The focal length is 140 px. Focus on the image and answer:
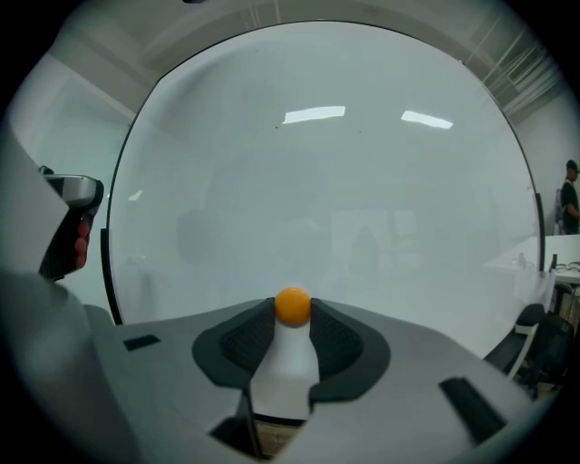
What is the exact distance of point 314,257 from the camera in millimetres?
123

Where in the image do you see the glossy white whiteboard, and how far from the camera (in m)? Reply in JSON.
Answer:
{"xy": [316, 181], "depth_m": 0.129}

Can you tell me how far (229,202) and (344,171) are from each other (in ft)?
0.42

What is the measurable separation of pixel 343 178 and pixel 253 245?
0.11m

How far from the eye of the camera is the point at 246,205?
138 millimetres

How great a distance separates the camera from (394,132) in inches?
4.78

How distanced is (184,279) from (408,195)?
0.898 feet

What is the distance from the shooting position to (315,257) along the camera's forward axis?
0.404 feet

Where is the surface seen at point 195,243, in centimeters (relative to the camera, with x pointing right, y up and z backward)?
(-11.4, -1.3, -14.3)

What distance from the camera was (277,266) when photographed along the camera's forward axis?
12.8 centimetres

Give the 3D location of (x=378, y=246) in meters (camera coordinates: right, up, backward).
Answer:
(0.082, -0.013, -0.115)

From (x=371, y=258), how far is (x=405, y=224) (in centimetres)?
5.1

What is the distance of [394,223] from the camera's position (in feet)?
0.37

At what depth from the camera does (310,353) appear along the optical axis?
12.3 cm

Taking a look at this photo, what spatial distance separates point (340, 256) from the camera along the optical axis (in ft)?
0.39
